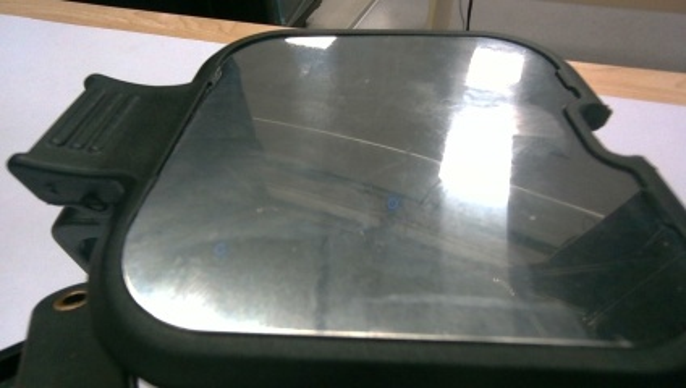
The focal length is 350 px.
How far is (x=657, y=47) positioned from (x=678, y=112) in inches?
47.93

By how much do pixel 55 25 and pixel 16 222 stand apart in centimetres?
24.6

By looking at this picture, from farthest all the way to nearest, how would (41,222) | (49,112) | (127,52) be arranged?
(127,52)
(49,112)
(41,222)

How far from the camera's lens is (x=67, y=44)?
0.284 meters

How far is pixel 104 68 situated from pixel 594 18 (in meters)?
1.462

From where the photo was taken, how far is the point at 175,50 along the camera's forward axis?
0.266 m

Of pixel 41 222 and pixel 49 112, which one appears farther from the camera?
pixel 49 112

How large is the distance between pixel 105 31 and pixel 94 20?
0.081 m

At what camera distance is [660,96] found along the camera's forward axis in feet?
0.690

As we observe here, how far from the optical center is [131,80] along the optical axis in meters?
0.241

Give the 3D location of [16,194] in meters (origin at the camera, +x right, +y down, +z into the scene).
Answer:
(-0.161, 0.001, 0.173)

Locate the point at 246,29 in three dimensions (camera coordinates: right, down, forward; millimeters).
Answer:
(-88, -151, 323)

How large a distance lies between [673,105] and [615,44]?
3.852ft

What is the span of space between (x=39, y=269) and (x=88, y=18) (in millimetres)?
324

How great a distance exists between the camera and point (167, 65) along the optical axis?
0.252 metres

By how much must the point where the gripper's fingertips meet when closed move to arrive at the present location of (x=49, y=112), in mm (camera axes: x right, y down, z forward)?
(-192, -58, 106)

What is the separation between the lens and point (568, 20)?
117.9 cm

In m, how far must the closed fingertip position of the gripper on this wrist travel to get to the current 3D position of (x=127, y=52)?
0.261

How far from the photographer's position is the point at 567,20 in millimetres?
1180

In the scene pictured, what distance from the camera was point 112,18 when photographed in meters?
0.353

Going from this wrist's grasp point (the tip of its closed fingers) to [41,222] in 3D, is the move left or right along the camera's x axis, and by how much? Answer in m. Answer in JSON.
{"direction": "left", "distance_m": 0.148}

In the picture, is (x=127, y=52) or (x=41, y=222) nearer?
(x=41, y=222)

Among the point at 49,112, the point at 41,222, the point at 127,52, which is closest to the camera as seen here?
the point at 41,222

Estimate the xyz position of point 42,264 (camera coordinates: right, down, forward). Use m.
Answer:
(-0.125, 0.030, 0.146)

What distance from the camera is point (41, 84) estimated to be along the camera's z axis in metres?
0.242
